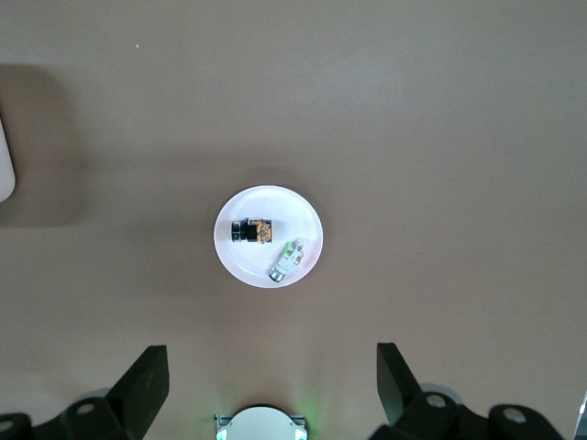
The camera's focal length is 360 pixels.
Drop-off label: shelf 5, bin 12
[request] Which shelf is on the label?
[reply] Shelf 5
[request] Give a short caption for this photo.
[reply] Two small bottles on a white plate
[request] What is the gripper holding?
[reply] The gripper isn't holding anything.
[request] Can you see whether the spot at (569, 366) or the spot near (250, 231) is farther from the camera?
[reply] spot at (569, 366)
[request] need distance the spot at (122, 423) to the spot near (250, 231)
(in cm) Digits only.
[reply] 48.0
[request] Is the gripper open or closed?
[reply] Open
